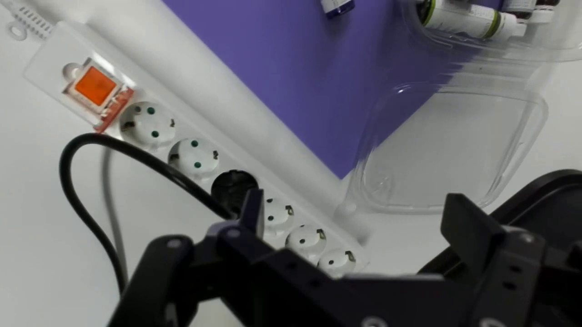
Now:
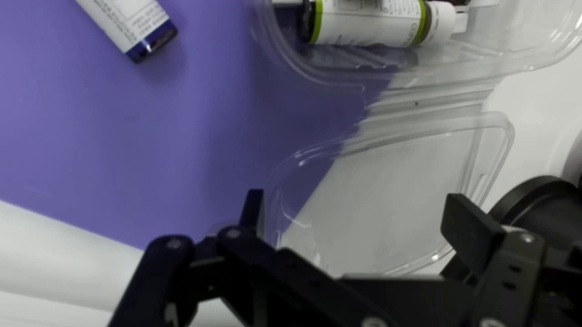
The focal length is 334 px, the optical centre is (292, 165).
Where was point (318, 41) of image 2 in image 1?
[427, 24]
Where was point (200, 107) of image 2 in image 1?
[348, 53]
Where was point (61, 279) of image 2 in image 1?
[249, 136]
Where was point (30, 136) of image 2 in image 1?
[265, 49]
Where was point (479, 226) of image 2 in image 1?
on the gripper
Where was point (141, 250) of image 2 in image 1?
[292, 133]
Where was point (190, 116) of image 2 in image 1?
[341, 57]
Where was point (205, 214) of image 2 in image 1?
[332, 121]
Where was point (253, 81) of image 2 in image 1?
[381, 45]
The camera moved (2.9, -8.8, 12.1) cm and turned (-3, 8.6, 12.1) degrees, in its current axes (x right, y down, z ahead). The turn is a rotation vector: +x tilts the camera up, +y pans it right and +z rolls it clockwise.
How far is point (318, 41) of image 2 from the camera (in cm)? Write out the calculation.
Same point in image 1: (427, 24)
Lens distortion: small
Without the rotation = (427, 24) rotated by (3, -8.6, -12.1) degrees = (341, -10)
Disparity in y = -10 - 41 = -51 px
Pixels from centre = -10 - 165 = -175 px
Depth = (focal length * move down - pixels from centre * move ahead) / disparity = (334 * (-8.8) - (-175) * 12.1) / (-51) = (-2939.2 - (-2117.5)) / (-51) = -821.7 / (-51) = 16.1 cm
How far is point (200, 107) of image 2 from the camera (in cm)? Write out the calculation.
Same point in image 1: (348, 53)
Lens distortion: small
Without the rotation = (348, 53) rotated by (3, -8.6, -12.1) degrees = (272, 30)
Disparity in y = 30 - 107 = -77 px
Pixels from centre = 30 - 165 = -135 px
Depth = (focal length * move down - pixels from centre * move ahead) / disparity = (334 * (-8.8) - (-135) * 12.1) / (-77) = (-2939.2 - (-1633.5)) / (-77) = -1305.7 / (-77) = 17.0 cm
